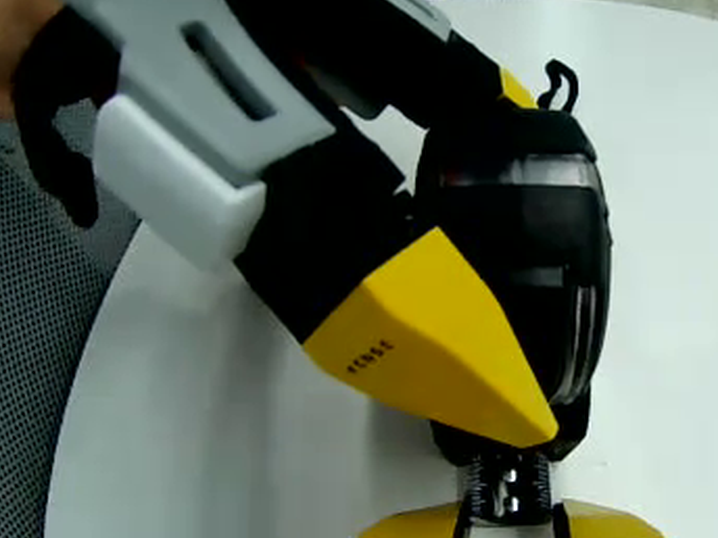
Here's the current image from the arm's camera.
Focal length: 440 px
Along the camera's viewing axis, the small metal blade hook near (512, 495) is 10.4 centimeters out.
When the point at (270, 528) and the point at (650, 142) are compared by distance to the camera, the closer is the point at (270, 528).
The camera depth at the point at (539, 199) is 7.7 centimeters.
